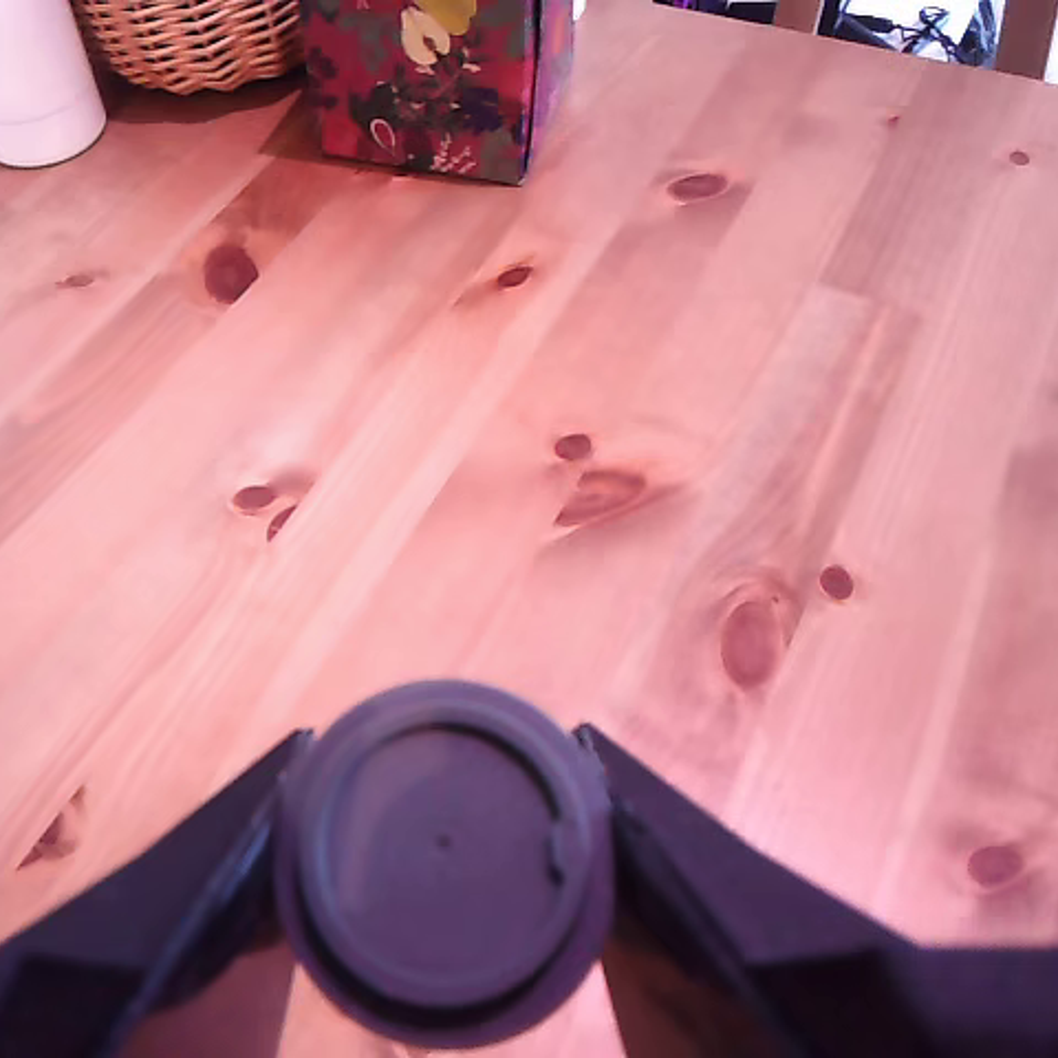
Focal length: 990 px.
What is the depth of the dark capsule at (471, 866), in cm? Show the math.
Actual span ≈ 3.2 cm
Opposite edges: (276, 866), (607, 866)
Apparent span = 607 − 276 = 331 px
Depth = focal length × actual span ÷ apparent span = 990 × 3.2 ÷ 331 = 9.6 cm
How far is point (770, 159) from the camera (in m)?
0.487
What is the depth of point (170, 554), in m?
0.379
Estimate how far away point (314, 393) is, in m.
0.421
